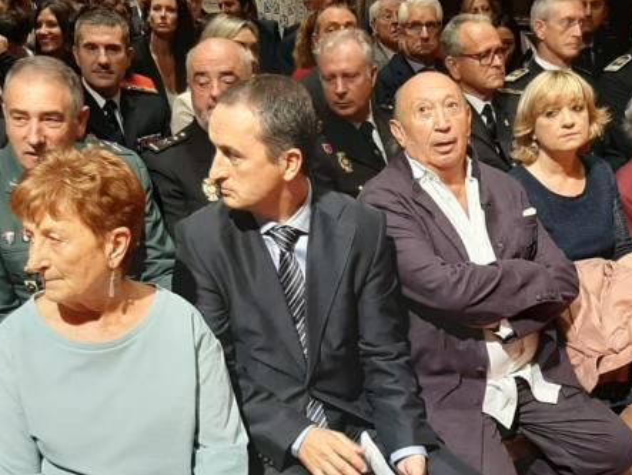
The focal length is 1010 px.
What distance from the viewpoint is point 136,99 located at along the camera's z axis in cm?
479

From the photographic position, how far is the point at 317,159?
3.99 meters

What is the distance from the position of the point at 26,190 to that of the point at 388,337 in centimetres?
106

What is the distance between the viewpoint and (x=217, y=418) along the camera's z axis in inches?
91.7

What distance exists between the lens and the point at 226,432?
233cm

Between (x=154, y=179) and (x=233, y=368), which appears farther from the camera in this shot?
(x=154, y=179)

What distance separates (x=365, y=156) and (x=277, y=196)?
1.69 m

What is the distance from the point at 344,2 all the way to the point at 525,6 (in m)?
1.55

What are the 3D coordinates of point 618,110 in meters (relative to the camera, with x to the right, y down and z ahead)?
(1.50, -0.62, 4.99)

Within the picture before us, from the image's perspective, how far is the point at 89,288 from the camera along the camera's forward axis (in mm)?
2246

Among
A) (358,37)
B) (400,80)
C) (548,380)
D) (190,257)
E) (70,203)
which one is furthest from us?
(400,80)

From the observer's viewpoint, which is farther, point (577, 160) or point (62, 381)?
point (577, 160)

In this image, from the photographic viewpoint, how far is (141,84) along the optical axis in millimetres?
5303

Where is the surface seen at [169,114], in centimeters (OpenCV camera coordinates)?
(-70, -58, 488)

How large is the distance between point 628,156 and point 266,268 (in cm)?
269

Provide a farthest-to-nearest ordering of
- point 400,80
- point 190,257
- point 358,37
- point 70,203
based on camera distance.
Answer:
point 400,80
point 358,37
point 190,257
point 70,203

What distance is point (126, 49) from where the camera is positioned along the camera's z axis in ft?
14.9

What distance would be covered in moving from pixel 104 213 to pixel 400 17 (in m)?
3.49

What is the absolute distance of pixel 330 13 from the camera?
5.74 m

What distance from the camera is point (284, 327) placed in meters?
2.69

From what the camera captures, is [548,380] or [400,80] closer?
[548,380]

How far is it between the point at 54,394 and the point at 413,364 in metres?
1.14

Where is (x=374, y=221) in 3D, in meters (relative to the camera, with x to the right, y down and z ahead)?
(0.16, -0.04, 2.80)
